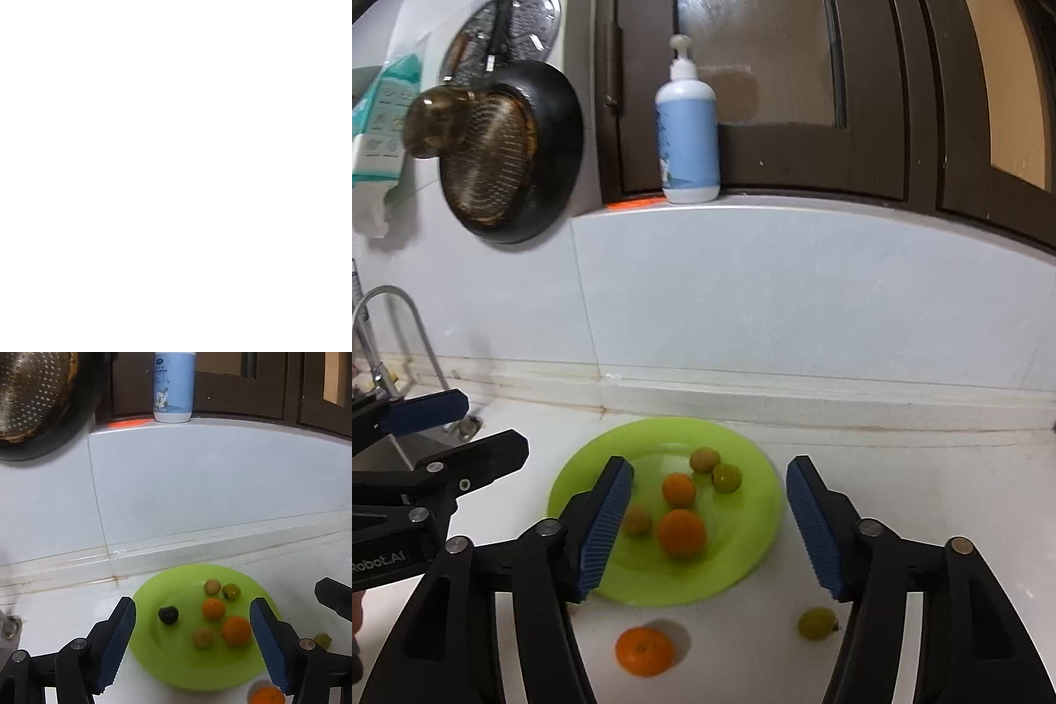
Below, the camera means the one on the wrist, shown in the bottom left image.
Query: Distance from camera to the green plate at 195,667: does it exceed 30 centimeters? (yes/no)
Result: no
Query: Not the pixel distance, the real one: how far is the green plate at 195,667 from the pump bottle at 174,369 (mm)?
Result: 390 millimeters
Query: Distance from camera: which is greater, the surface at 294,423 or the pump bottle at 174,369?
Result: the surface at 294,423
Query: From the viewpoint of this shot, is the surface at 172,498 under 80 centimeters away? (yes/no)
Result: yes
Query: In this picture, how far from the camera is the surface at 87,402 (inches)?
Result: 8.8 inches
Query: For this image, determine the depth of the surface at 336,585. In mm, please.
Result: 108 millimeters
